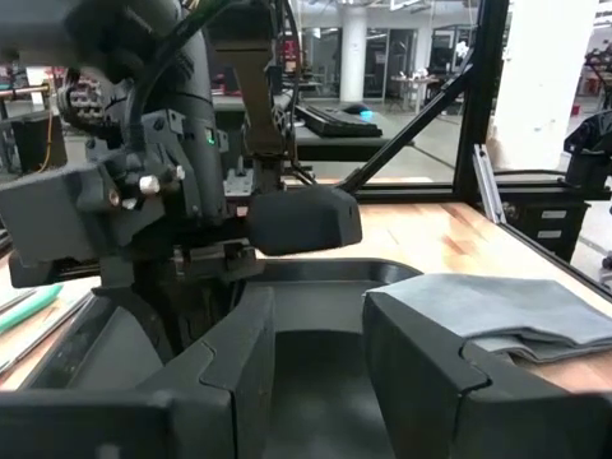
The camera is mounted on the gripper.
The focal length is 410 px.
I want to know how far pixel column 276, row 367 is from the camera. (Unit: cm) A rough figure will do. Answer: ~34 centimetres
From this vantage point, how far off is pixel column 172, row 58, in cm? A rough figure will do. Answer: ~18 centimetres
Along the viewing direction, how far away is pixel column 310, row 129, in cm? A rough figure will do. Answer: ~111 centimetres
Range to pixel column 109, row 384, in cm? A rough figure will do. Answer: ~32 centimetres
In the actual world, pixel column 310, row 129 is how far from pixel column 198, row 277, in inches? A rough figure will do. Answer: ~38 inches
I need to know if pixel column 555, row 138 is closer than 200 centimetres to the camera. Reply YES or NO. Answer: NO
